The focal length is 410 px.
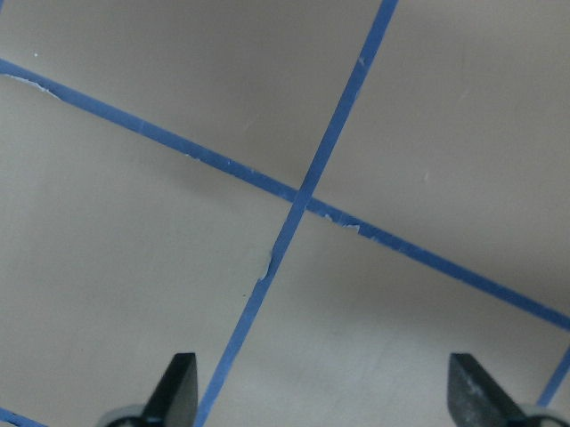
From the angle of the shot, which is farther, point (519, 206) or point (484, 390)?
point (519, 206)

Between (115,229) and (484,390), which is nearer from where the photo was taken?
(484,390)

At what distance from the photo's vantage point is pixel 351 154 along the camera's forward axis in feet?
0.987

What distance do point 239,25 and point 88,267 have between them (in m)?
0.207

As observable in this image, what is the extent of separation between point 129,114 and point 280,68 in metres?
0.112

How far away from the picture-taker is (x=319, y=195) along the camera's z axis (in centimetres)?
30.4

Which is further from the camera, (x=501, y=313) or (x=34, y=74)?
(x=501, y=313)

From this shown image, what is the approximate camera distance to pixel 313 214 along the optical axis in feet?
1.001

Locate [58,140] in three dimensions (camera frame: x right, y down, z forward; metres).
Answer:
(-0.165, -0.051, 0.294)

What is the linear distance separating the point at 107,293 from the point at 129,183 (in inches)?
3.35

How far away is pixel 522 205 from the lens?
12.17 inches

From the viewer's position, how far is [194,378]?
143 millimetres

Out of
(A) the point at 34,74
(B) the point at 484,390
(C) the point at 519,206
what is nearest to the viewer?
(B) the point at 484,390

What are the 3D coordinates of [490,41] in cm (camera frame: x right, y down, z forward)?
(14.4, -12.3, 29.3)

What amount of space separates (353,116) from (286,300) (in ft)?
0.476

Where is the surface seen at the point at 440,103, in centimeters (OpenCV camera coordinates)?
(11.0, -7.9, 29.8)

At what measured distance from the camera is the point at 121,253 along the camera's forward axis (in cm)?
30.6

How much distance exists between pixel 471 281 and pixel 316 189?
0.138 m

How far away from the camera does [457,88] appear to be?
0.297 meters

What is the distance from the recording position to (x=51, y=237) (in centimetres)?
30.3

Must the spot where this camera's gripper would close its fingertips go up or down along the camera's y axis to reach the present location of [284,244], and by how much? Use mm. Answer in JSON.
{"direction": "up", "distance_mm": 35}

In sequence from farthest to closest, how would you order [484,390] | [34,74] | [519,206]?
[519,206] → [34,74] → [484,390]

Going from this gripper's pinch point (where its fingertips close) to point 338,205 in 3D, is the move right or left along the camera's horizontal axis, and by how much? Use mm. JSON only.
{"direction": "right", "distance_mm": 25}

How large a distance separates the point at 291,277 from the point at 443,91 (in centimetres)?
17.5

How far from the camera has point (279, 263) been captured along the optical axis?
0.309 m

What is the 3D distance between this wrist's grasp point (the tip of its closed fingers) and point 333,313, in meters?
0.158

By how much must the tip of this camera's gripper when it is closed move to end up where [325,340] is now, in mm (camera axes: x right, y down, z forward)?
(16, 40, 158)
